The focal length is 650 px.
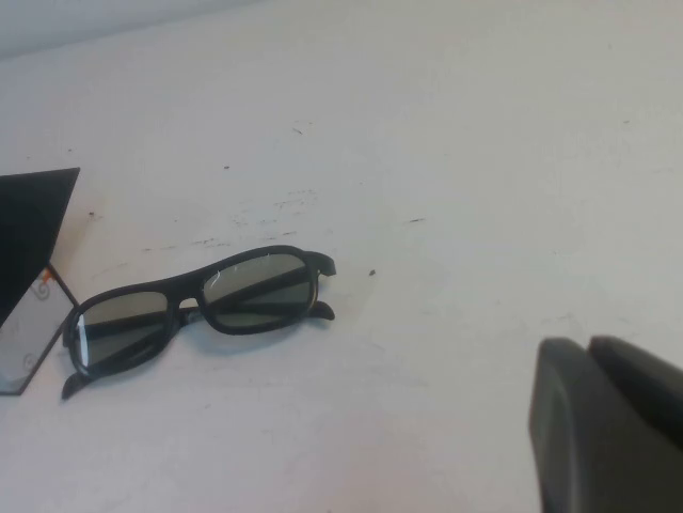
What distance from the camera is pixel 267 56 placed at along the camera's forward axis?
0.67 meters

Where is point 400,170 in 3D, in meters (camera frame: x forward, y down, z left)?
(0.458, -0.071, -0.043)

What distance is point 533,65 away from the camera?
523mm

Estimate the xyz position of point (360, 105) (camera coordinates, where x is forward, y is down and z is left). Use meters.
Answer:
(0.544, -0.138, -0.017)

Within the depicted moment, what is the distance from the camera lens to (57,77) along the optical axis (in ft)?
2.53

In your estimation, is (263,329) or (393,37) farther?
(393,37)

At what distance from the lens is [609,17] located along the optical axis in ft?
1.81

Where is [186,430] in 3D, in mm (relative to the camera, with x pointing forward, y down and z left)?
(330, 81, 78)

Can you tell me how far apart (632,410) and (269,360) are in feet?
0.91

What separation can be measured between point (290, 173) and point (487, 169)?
14.7cm

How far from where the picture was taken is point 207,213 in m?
0.48

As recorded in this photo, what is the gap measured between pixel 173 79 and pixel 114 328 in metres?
0.39

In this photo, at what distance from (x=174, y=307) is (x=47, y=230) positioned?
92 millimetres

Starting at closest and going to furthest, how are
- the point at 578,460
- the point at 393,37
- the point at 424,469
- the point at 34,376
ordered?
the point at 578,460
the point at 424,469
the point at 34,376
the point at 393,37

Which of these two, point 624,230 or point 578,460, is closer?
point 578,460

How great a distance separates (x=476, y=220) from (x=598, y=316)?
10.3 centimetres

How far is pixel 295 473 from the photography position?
295 millimetres

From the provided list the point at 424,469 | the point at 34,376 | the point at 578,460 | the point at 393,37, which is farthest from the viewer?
the point at 393,37

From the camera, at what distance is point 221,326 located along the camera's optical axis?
1.182 ft

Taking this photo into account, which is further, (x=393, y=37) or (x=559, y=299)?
(x=393, y=37)

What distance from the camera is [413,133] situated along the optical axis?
492 mm

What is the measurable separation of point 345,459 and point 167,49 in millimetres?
605

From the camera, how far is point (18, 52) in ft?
2.79
